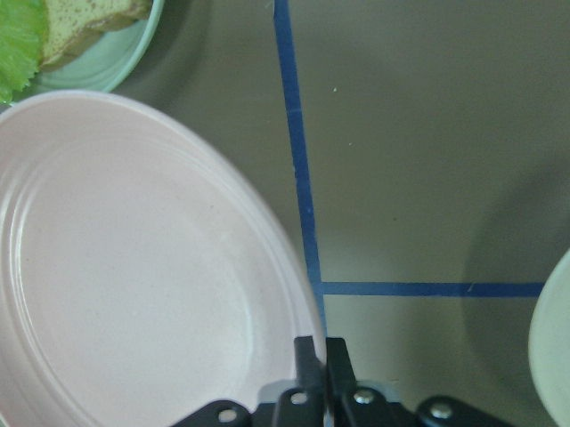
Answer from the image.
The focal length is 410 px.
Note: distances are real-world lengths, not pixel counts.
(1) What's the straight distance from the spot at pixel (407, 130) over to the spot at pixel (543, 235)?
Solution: 10 centimeters
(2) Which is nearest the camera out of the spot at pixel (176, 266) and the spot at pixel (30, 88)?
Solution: the spot at pixel (176, 266)
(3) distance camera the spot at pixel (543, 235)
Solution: 24 centimeters
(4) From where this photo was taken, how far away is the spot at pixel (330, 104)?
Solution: 25 centimeters
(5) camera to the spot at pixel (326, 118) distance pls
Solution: 25 centimeters
